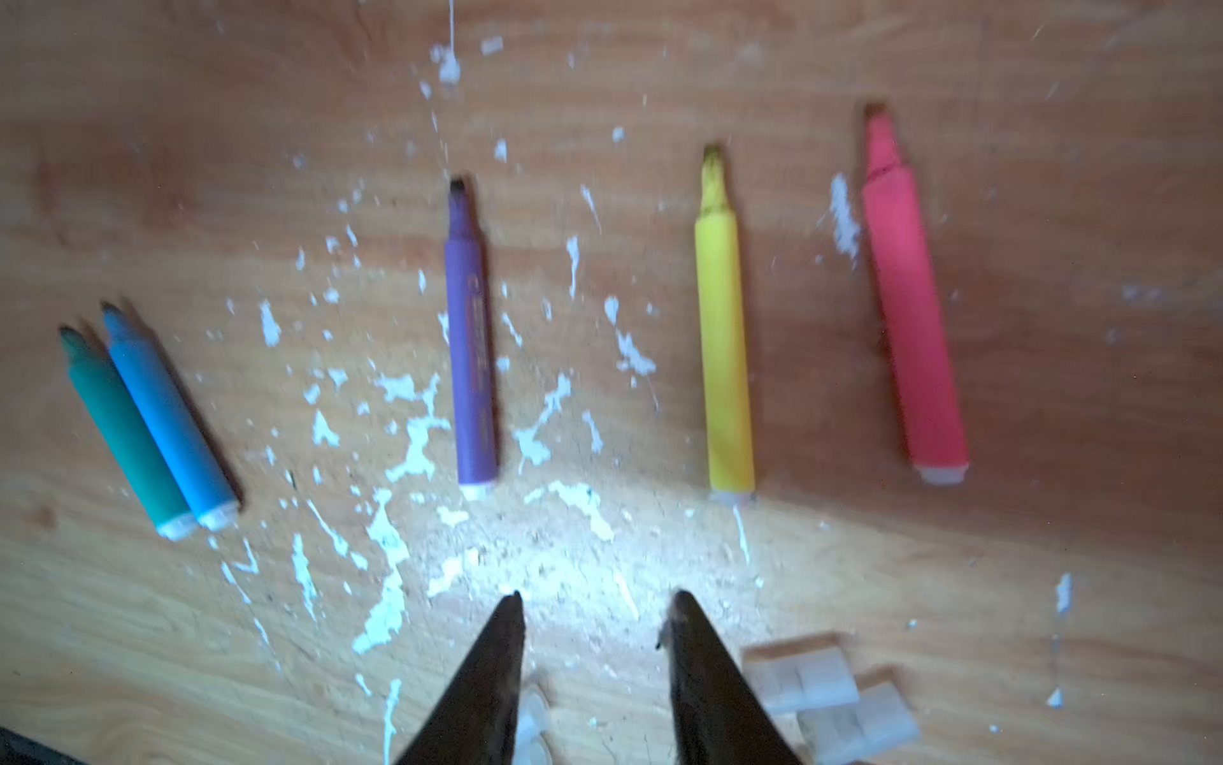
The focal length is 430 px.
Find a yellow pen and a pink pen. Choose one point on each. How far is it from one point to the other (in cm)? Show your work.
Yellow pen: at (720, 285), depth ≈ 15.3 cm
Pink pen: at (889, 192), depth ≈ 14.3 cm
Difference in the image plane ≈ 6.0 cm
Depth difference = 15.3 − 14.3 = 1.0 cm
Straight-line distance = √(difference in the image plane² + depth difference²) = √(6.0² + 1.0²) = 6.1 cm
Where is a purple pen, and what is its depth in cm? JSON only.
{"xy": [465, 259], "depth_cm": 17.2}
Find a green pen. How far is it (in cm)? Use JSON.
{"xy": [104, 394], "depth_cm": 21.2}
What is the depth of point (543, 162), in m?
0.179
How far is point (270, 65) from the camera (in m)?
0.205
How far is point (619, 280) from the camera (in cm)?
17.2
